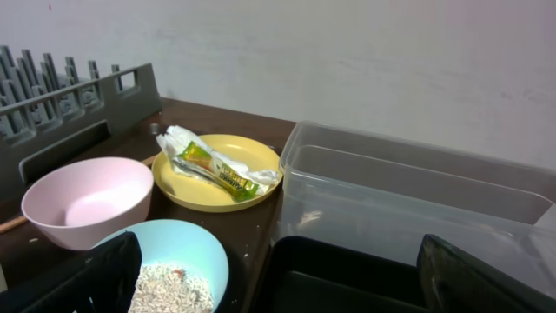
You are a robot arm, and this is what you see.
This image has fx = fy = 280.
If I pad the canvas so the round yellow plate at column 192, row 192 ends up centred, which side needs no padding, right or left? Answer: right
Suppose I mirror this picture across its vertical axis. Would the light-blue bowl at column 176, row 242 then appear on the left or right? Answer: right
